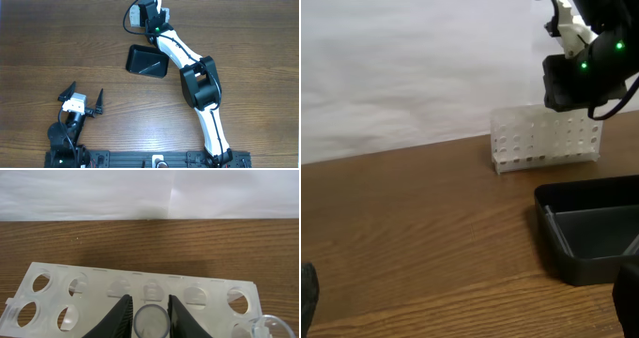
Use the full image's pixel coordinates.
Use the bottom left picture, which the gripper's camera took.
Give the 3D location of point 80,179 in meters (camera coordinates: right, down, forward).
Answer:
(-0.091, -0.098, 0.205)

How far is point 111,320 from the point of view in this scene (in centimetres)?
7.0

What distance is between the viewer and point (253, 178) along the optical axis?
201 millimetres

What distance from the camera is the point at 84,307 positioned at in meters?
0.115

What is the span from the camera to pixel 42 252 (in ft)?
0.806

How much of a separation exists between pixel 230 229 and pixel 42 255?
0.305 metres

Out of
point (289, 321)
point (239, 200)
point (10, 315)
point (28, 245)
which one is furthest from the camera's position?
point (28, 245)

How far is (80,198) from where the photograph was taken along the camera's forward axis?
233mm

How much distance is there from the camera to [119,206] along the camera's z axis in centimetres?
24.7

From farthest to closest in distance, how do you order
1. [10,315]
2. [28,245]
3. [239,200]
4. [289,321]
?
[28,245] > [239,200] > [289,321] > [10,315]

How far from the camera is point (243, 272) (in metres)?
0.221

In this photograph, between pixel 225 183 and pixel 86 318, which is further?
pixel 225 183

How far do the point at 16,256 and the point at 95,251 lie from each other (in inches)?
4.93

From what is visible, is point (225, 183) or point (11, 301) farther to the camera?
point (225, 183)

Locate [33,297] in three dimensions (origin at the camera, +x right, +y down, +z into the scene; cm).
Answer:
(-8.9, 3.4, 11.8)

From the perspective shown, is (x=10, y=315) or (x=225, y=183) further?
(x=225, y=183)

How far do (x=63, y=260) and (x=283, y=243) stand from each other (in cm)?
34.4

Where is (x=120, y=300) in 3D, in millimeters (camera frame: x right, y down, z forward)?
(-16, 26, 87)

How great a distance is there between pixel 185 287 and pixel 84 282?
0.259ft

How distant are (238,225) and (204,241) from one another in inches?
2.76

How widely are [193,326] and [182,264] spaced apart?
168 mm

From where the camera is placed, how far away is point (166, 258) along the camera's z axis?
0.235 m
